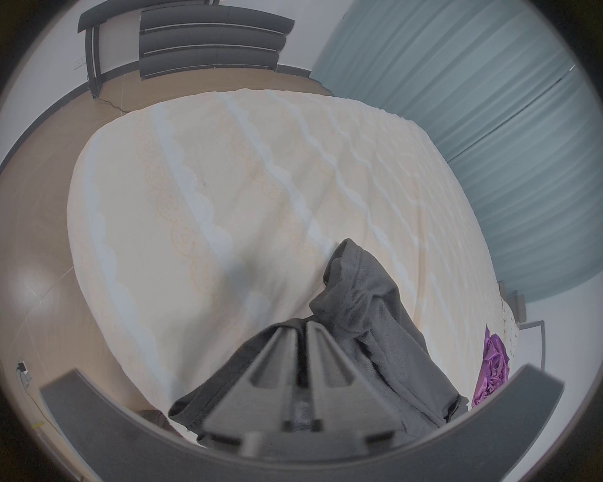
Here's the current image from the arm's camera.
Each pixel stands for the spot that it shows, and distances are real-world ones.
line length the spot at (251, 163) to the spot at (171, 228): 83 mm.
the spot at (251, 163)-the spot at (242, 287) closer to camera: The spot at (242, 287).
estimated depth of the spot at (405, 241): 196 mm.
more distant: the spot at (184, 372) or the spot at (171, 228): The spot at (171, 228).
